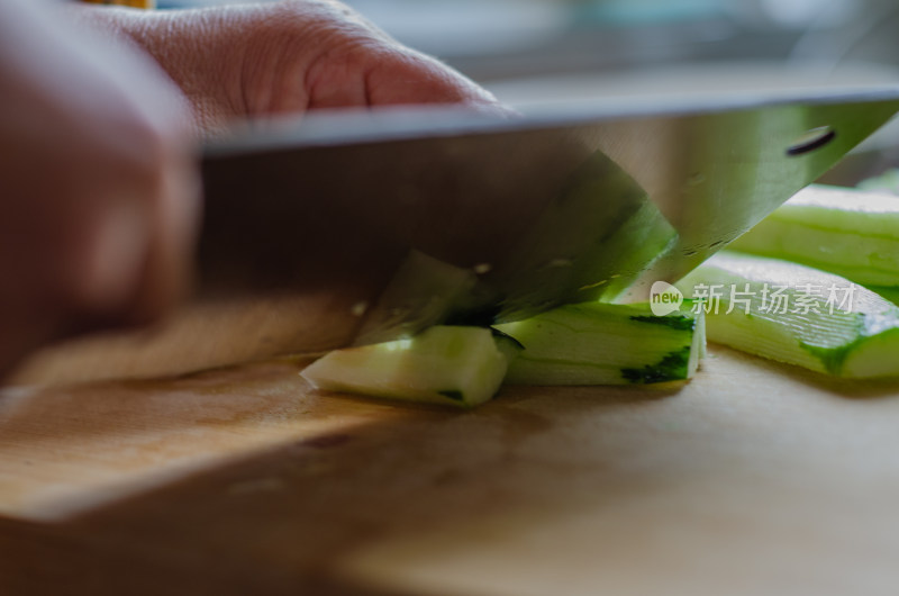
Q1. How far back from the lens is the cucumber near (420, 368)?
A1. 27.1 centimeters

